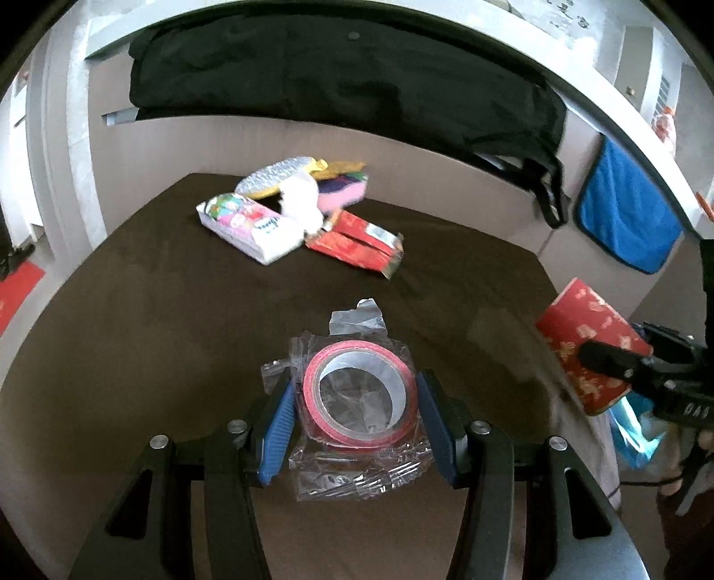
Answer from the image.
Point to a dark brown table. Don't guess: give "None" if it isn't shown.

(147, 312)

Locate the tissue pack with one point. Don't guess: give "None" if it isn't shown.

(248, 225)

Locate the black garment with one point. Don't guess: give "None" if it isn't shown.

(339, 85)

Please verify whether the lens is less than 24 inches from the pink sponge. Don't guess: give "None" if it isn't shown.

yes

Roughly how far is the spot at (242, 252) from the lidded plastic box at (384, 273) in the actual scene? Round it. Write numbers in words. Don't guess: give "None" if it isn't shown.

None

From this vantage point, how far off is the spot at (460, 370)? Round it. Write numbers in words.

eight inches

